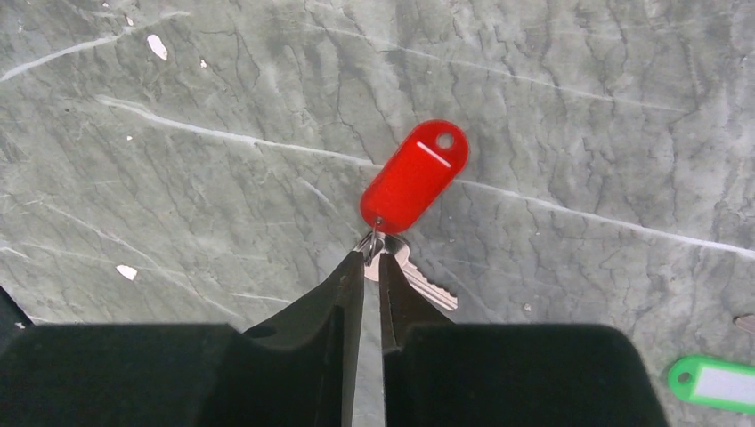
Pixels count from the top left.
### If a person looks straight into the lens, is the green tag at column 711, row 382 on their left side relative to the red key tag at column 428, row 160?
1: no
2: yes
2

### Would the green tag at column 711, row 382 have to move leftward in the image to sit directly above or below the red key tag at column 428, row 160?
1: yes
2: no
1

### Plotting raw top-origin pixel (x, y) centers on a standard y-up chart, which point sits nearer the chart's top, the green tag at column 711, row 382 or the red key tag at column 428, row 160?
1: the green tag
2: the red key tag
1

